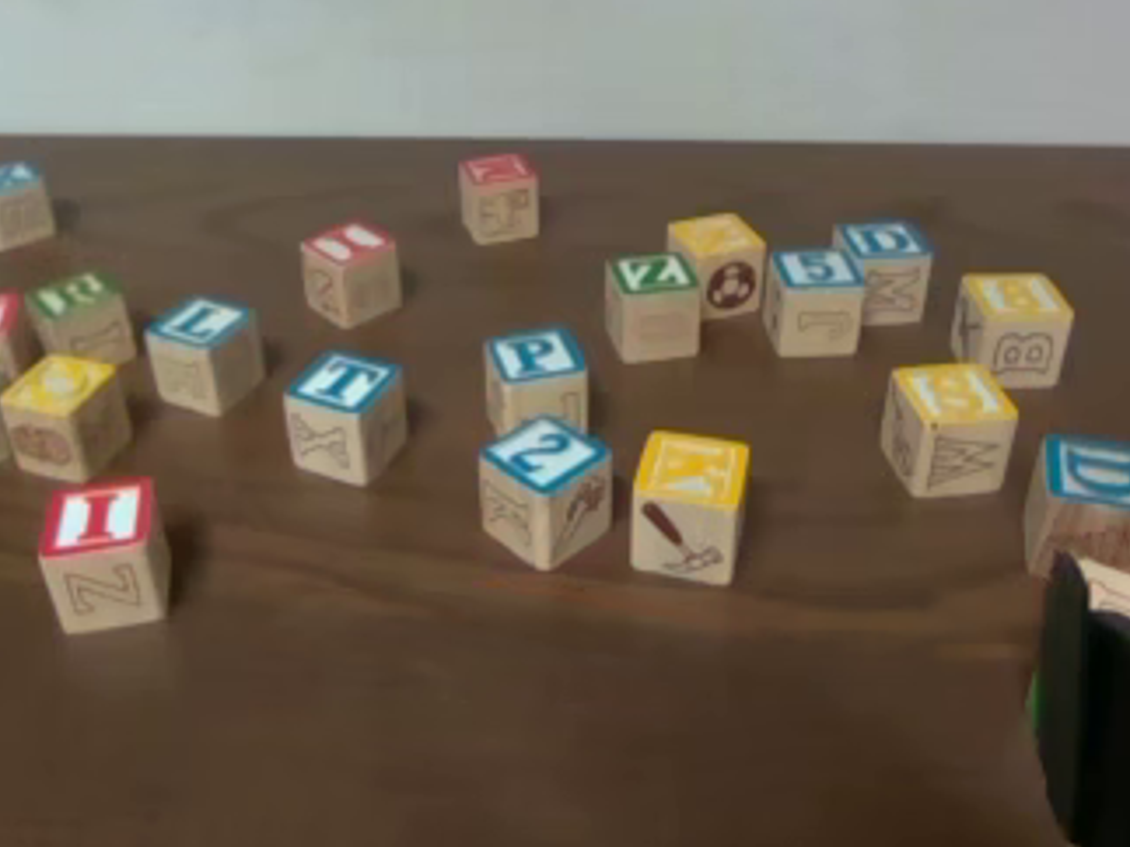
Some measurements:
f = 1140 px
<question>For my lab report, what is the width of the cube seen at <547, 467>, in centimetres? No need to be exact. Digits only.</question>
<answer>4</answer>
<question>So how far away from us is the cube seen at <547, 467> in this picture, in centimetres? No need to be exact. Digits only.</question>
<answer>34</answer>
